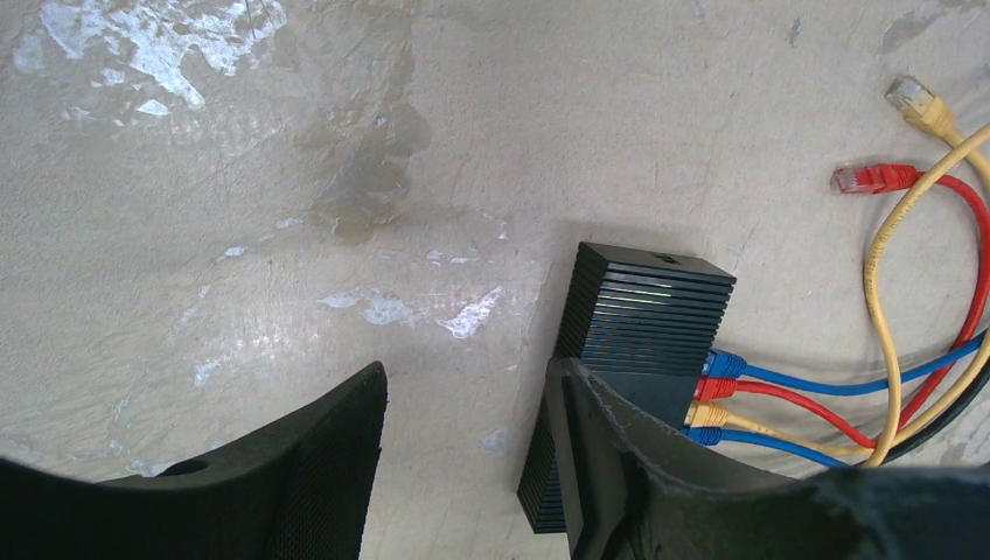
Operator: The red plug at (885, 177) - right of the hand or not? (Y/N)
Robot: Y
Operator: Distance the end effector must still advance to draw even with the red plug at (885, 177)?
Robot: 5 in forward.
